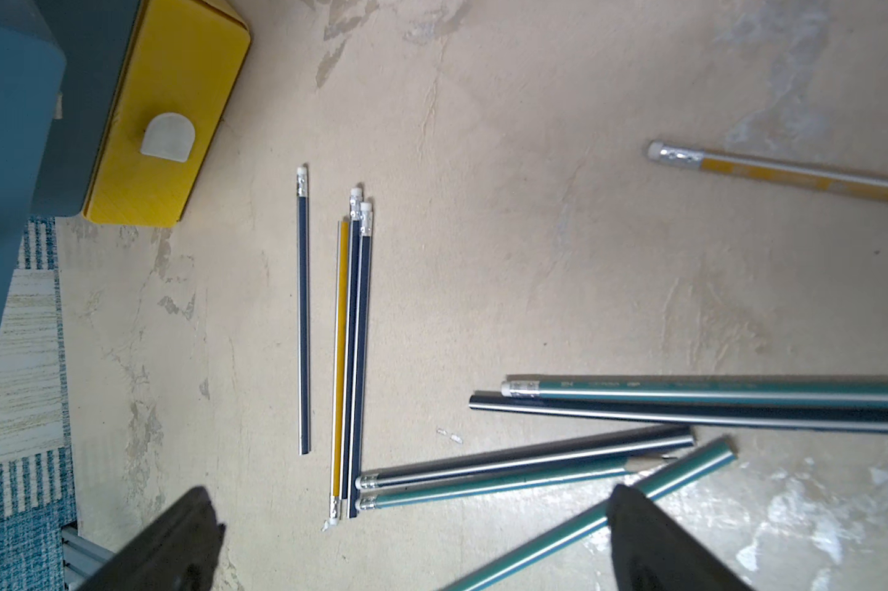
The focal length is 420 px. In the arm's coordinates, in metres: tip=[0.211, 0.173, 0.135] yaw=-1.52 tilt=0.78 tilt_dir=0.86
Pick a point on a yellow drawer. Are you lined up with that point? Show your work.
Yellow drawer: pixel (166, 104)
Where the gripper would land, going straight down: (562, 406)
Offset right in the image ~ -0.273 m
Offset up in the image ~ 0.179 m
Image right, in the arm's axes = (cos(yaw), sin(yaw)) = (cos(-1.52), sin(-1.52)) = (0.051, -0.999)
Image up, in the arm's axes = (-sin(yaw), cos(yaw)) = (0.999, 0.051)
Move = offset right * image right + offset up * image up = -0.273 * (0.051, -0.999) + 0.179 * (0.999, 0.051) = (0.165, 0.282) m
Target = tip + move = (0.211, 0.173) + (0.165, 0.282) = (0.376, 0.455) m
Length of the move = sqrt(0.165**2 + 0.282**2) = 0.327 m
Lined up (within 0.02 m)? 0.327 >= 0.02, so no
